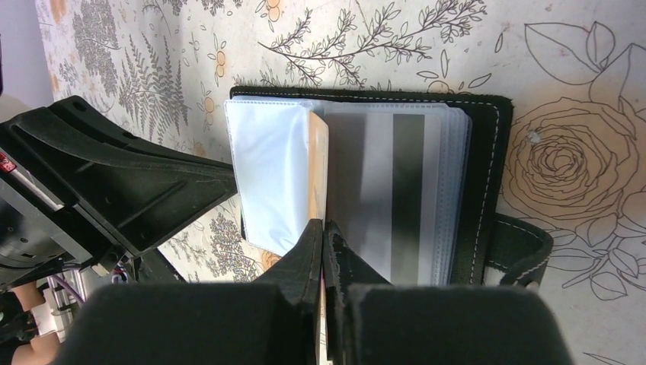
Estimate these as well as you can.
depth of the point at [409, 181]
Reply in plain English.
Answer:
It's roughly 0.137 m from the lens.
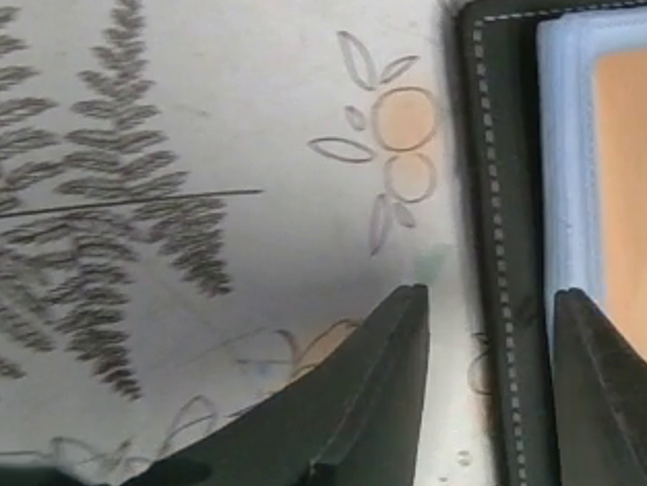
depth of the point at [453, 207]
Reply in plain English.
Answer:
It's roughly 0.157 m from the lens.
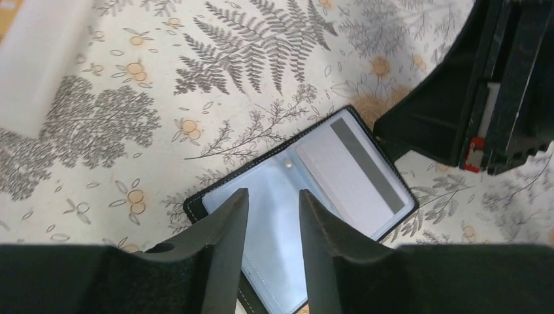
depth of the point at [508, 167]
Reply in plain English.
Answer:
It's roughly 0.157 m from the lens.
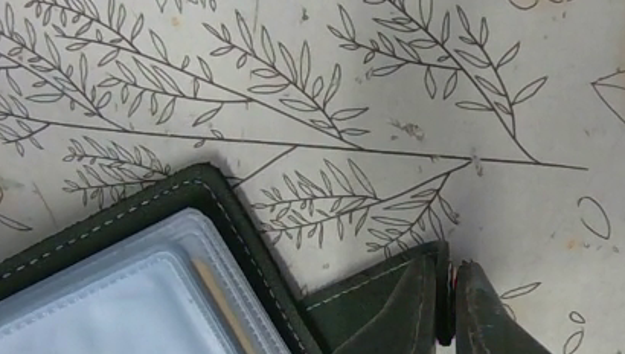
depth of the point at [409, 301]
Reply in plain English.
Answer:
It's roughly 0.114 m from the lens.
